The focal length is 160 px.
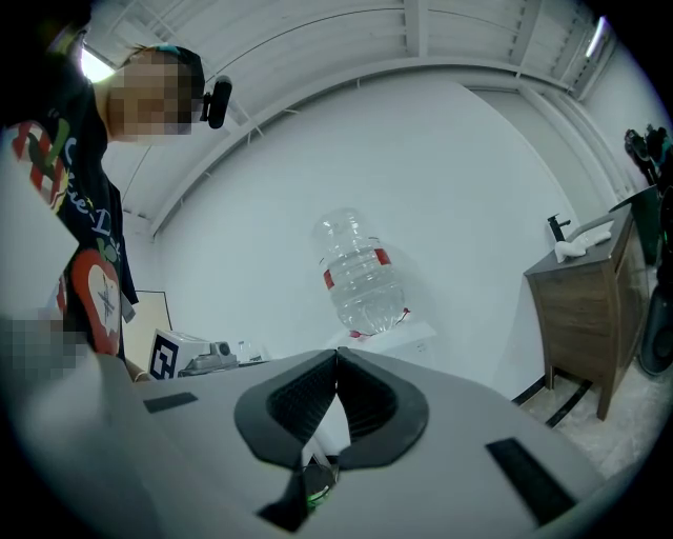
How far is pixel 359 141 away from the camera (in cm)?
87.2

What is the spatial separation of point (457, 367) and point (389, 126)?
4.804 ft

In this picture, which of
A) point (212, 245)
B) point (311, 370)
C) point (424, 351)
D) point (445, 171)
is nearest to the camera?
point (311, 370)

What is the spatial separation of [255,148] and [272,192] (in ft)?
2.393

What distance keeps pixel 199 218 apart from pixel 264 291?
1.236 metres

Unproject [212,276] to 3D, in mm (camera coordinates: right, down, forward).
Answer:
(-958, 55, 1043)

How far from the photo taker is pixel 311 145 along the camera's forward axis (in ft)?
3.187

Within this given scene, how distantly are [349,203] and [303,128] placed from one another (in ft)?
2.973

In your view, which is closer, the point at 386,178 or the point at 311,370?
the point at 311,370

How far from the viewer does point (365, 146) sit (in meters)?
0.852

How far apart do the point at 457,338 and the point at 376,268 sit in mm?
546

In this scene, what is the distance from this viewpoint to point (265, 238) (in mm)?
935

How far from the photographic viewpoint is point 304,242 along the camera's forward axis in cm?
85.2

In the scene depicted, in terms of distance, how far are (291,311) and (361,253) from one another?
1.707ft

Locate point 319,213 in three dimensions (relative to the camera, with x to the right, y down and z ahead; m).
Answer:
(-0.101, -0.314, 0.858)

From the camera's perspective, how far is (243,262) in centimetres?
96.2

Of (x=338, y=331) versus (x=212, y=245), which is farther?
(x=212, y=245)

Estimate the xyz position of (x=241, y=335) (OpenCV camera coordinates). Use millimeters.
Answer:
(-609, 420, 878)

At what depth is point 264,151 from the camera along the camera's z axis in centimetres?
113.4

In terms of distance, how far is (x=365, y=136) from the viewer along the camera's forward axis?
86.7cm

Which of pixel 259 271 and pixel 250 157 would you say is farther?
pixel 250 157

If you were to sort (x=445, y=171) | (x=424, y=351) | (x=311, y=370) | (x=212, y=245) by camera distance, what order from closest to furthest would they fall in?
(x=311, y=370)
(x=424, y=351)
(x=445, y=171)
(x=212, y=245)

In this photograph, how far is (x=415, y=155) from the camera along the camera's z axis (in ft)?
2.489
